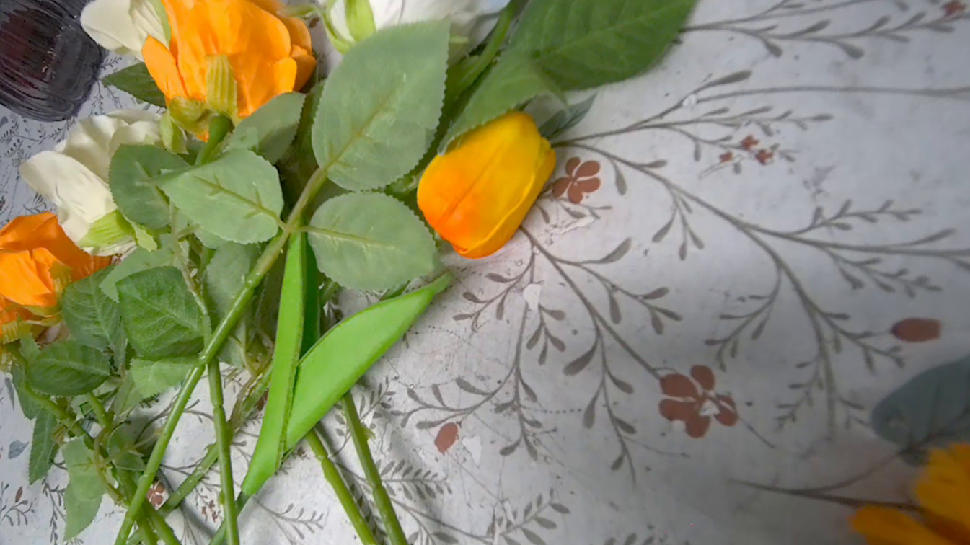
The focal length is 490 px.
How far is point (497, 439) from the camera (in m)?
0.165
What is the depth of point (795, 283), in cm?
12.9
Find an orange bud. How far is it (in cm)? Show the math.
Location: (484, 183)
Edges: (434, 229), (547, 141)
Size in the image = √((547 − 434)² + (229 − 141)²) = 143 px
True size ≈ 4.3 cm
Distance from the camera = focal length × true size / size in the image = 490 × 4.3 / 143 = 14.7 cm
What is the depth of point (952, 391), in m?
0.111
